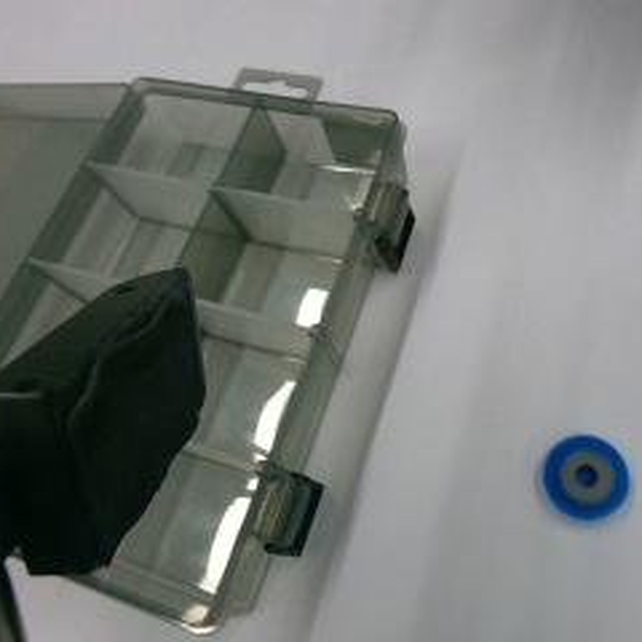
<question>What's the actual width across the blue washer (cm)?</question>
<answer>2.8</answer>
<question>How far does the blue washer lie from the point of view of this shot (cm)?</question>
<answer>20.5</answer>
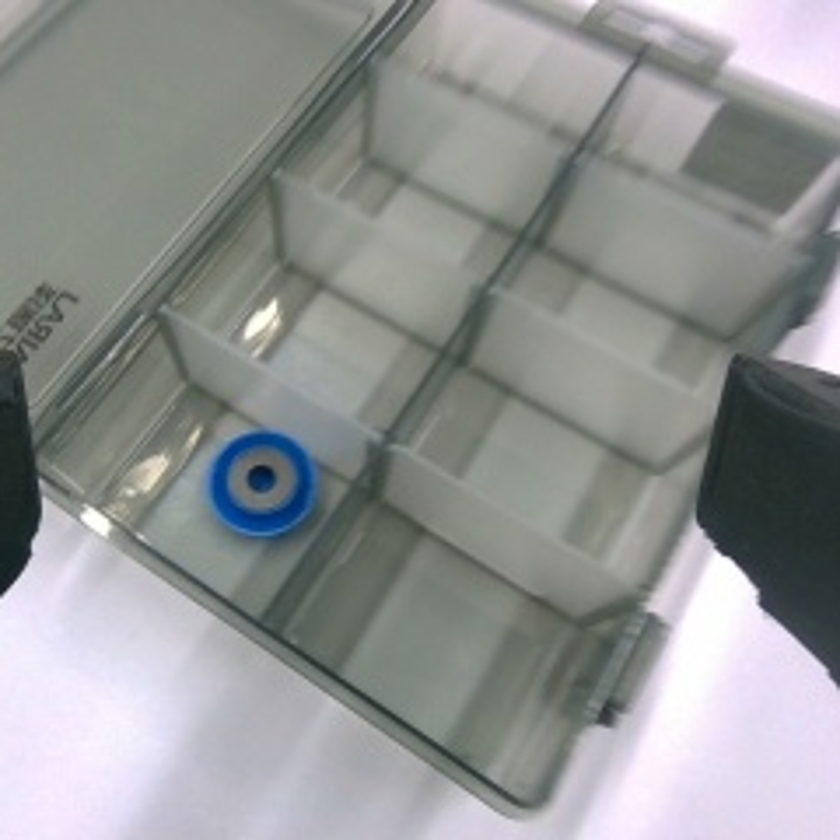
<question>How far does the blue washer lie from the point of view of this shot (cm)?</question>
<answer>20.6</answer>
